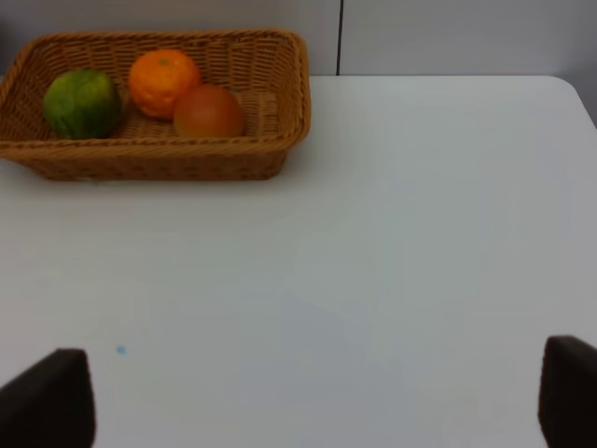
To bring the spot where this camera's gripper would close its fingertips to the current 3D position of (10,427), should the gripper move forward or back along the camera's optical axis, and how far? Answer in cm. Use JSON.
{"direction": "back", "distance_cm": 2.7}

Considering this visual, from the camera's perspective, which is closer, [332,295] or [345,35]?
[332,295]

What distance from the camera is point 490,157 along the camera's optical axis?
22.04 inches

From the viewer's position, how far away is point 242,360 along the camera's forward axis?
0.410m

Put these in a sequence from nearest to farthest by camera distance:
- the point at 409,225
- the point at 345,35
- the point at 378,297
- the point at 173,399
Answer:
the point at 173,399
the point at 378,297
the point at 409,225
the point at 345,35

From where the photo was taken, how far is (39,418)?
102 mm

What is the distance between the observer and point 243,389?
0.395 metres

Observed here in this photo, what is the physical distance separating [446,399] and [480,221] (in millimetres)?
175

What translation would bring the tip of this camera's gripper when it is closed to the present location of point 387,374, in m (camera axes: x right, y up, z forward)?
(0.059, -0.075, 0.282)

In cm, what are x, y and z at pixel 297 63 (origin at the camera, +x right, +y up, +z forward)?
(-0.3, 16.0, 56.0)

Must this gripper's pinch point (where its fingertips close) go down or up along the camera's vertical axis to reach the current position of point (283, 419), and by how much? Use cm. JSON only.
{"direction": "down", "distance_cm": 10.0}

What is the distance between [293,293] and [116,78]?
0.328 m

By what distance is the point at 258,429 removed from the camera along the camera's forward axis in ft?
1.234

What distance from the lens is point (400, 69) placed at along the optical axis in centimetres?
65.0

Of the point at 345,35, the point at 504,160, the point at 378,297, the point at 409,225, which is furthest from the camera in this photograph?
the point at 345,35

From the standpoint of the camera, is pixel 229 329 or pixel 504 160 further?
pixel 504 160

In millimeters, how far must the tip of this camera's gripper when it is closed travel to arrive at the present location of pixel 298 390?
287

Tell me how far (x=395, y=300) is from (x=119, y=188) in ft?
0.895

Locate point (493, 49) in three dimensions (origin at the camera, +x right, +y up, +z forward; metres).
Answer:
(0.213, 0.194, 0.631)

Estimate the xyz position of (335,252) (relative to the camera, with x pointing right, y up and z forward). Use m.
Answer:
(0.029, -0.023, 0.478)

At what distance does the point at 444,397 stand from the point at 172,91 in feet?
1.199

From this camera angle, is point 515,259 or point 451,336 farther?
point 515,259

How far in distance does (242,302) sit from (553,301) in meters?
0.241

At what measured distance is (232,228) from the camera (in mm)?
497

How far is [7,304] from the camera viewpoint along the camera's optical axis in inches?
17.45

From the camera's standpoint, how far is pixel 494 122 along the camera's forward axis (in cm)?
59.8

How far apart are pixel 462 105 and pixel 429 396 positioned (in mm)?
344
